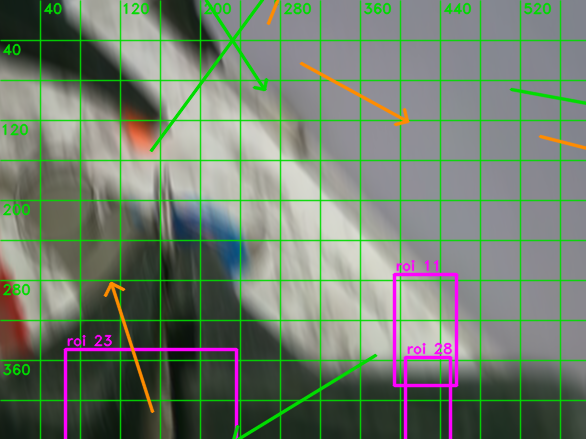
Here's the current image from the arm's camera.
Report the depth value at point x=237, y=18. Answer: Approximately 83.8 cm
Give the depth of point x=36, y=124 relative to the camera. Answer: Approximately 59.7 cm
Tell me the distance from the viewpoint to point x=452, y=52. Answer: Approximately 69.1 cm
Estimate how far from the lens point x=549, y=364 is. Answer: Approximately 71.5 cm
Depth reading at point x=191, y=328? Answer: Approximately 9.2 cm
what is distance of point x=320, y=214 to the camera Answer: Approximately 73.3 cm
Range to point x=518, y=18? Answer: Approximately 64.8 cm
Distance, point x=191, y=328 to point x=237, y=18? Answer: Approximately 79.3 cm
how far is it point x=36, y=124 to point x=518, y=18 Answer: Approximately 44.8 cm
